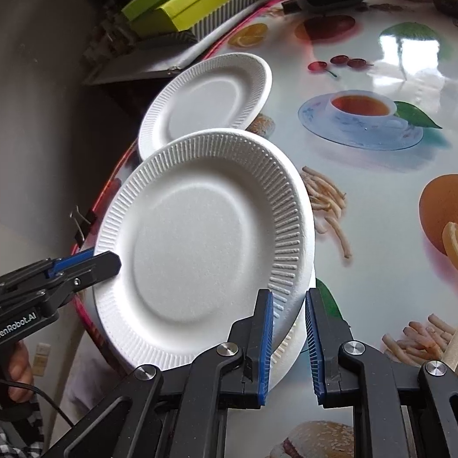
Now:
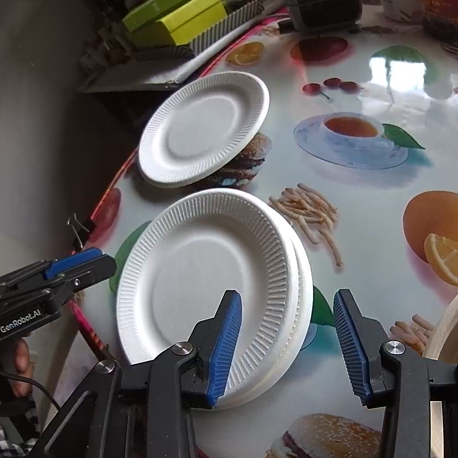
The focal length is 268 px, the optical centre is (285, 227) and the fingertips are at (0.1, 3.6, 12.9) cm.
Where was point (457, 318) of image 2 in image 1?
out of view
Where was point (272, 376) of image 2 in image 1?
[273, 378]
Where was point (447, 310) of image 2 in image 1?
out of view
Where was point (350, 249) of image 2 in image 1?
[359, 239]
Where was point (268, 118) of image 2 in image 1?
[270, 99]
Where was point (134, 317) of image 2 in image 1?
[136, 315]
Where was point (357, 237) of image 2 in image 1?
[367, 226]
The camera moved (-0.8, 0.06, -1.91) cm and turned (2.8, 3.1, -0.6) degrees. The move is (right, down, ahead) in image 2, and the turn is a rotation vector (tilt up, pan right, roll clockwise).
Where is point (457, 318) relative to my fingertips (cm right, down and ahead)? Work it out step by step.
In image 1: out of view, so can't triangulate
Depth ≈ 11.4 cm
Right of the camera ≈ 9.1 cm
Down from the camera ≈ 4.8 cm
From the fingertips = (right, down, depth) − fingertips = (9.1, 4.8, 11.4) − (0.1, 3.6, 12.9) = (9.0, 1.2, -1.5) cm
Between the fingers? no
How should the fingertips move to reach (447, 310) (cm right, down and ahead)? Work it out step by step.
In image 1: out of view, so can't triangulate
Depth ≈ 11.2 cm
Right of the camera ≈ 8.2 cm
Down from the camera ≈ 4.2 cm
From the fingertips = (right, down, depth) − fingertips = (8.2, 4.2, 11.2) − (0.1, 3.6, 12.9) = (8.1, 0.6, -1.7) cm
Between the fingers? no
